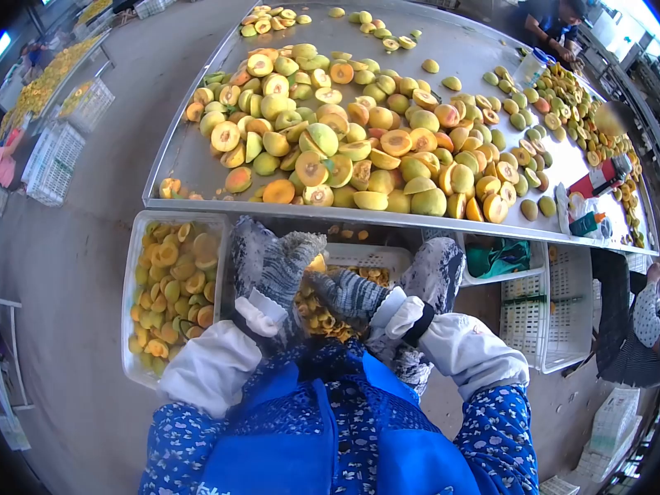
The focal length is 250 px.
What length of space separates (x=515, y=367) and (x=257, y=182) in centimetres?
56.6

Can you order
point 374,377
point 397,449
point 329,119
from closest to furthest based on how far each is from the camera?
point 397,449 → point 374,377 → point 329,119

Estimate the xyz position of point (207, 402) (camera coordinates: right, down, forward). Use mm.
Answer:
(-156, 199, 252)

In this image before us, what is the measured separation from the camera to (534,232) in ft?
1.493

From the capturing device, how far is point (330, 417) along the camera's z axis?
20.1cm

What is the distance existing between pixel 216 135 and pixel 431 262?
0.509m

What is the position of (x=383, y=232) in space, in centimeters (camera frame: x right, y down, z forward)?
(19.4, -5.4, 91.4)

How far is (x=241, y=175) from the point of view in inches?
19.47

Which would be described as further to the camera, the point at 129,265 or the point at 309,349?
the point at 129,265

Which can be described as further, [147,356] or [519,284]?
[519,284]

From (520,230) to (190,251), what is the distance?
2.818 ft

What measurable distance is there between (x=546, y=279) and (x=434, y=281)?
551mm

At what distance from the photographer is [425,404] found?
0.762 metres

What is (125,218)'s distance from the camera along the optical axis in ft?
3.617

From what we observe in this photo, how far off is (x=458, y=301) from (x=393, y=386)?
2.418 feet

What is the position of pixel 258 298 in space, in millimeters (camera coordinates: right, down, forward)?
(-101, 72, 344)

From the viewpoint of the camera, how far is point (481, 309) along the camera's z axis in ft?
2.829

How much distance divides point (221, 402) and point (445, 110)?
27.73 inches

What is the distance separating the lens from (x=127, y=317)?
1.962ft

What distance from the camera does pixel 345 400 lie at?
0.282 m

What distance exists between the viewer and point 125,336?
23.17 inches

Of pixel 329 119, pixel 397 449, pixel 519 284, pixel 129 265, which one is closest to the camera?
pixel 397 449

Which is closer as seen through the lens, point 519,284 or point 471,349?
point 471,349
